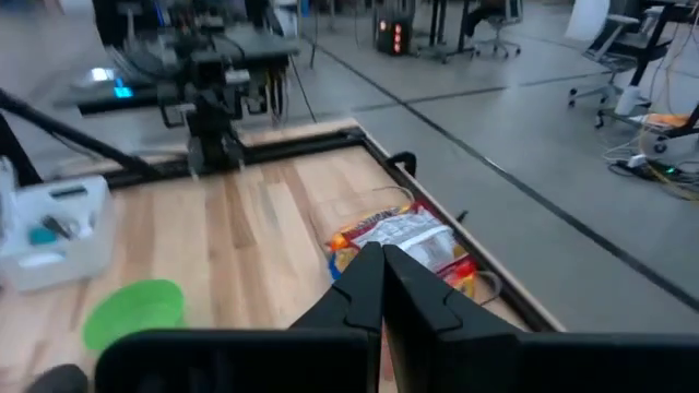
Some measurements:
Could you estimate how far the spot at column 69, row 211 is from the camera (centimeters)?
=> 66.1 centimeters
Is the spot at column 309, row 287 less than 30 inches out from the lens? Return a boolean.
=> true
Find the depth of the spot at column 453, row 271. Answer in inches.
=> 16.1 inches
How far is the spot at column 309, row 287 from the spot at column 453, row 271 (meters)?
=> 0.234 meters
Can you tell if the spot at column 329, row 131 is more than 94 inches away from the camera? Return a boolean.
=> false
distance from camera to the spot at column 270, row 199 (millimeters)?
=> 743 millimeters
